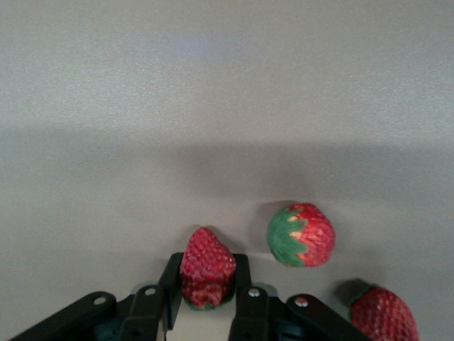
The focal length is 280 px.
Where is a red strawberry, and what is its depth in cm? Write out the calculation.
Position in the image: (208, 264)
Opposite edges: (208, 229), (208, 308)
Size in pixels = 308 − 229 = 79 px
Actual size ≈ 3.8 cm
Distance from the camera = focal length × actual size ÷ size in pixels = 280 × 3.8 ÷ 79 = 13.5 cm
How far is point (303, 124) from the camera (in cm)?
14.0
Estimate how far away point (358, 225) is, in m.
0.147
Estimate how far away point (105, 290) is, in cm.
16.0
